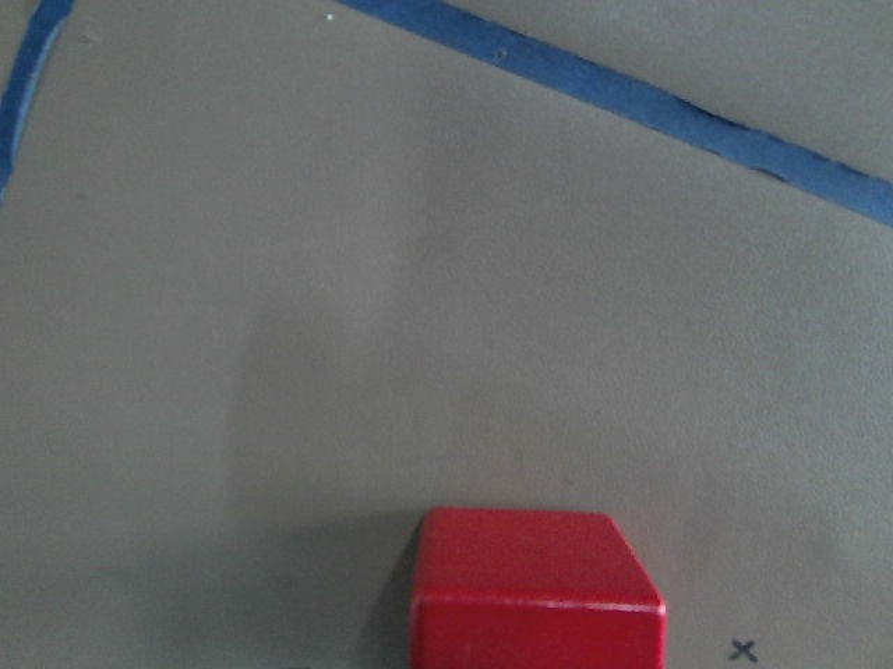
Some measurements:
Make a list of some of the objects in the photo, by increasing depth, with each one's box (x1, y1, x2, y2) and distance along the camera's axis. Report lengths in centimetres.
red block: [412, 509, 666, 669]; 12.8 cm
blue tape strip: [339, 0, 893, 226]; 16.7 cm
blue tape strip: [0, 0, 74, 201]; 17.1 cm

